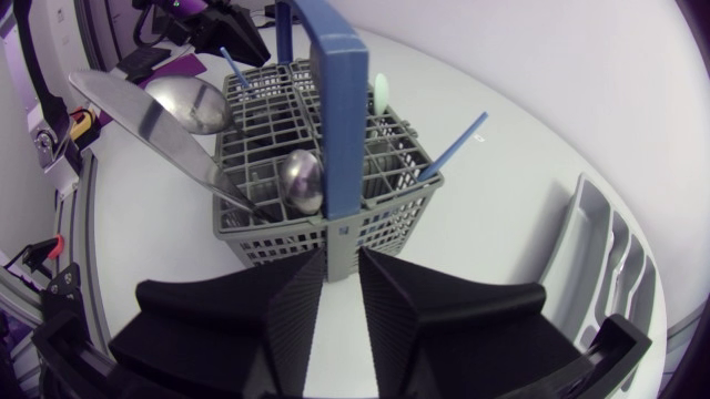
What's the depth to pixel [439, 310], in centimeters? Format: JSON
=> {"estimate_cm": 3.8}
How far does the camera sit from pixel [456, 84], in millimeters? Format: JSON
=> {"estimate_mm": 531}
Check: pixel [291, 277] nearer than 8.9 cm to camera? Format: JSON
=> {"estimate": true}
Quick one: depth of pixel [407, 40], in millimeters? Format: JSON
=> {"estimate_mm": 687}
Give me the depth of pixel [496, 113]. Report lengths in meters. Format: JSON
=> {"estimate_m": 0.463}
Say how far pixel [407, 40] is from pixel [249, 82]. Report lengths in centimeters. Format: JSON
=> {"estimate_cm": 64.6}
